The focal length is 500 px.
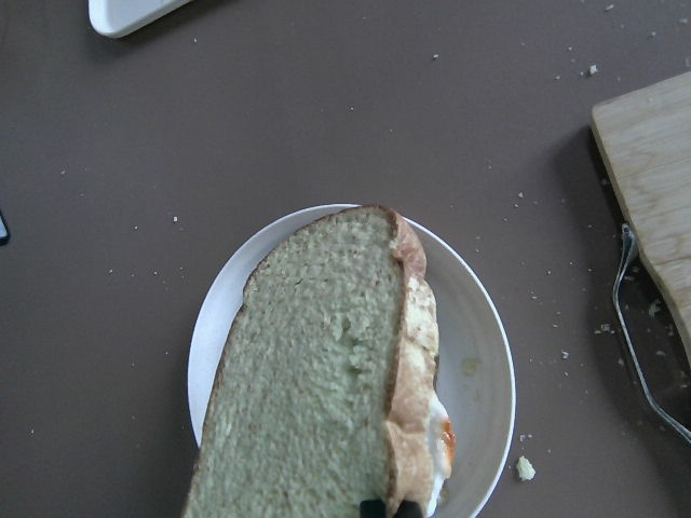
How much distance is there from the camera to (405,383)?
0.147m

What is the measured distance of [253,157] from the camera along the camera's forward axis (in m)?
0.356

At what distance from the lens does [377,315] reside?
0.163 metres

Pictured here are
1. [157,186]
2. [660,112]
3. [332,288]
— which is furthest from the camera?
[157,186]

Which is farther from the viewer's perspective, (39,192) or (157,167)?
(39,192)

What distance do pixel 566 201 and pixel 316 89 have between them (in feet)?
0.585

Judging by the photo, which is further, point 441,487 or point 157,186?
point 157,186

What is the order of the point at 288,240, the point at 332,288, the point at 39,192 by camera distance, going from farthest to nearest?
the point at 39,192 > the point at 288,240 > the point at 332,288

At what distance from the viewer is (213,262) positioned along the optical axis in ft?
1.176

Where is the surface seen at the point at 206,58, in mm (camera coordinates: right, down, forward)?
(-108, -154, 386)

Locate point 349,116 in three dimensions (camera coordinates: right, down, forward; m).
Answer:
(0.002, -0.093, 0.328)

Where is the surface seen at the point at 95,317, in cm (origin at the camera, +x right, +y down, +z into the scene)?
(-20.1, 4.8, 40.0)

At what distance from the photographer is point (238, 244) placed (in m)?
0.352

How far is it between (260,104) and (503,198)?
0.611 feet

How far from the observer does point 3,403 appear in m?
0.433

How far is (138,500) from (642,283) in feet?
1.167

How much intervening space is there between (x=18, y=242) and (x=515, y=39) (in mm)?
443

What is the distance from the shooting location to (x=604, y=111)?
0.812ft

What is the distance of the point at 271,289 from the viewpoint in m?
0.198

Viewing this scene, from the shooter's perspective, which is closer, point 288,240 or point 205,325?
point 288,240

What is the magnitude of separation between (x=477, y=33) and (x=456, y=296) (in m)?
0.159

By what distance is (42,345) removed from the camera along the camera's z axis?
0.422 m

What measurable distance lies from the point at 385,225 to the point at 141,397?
0.278 meters
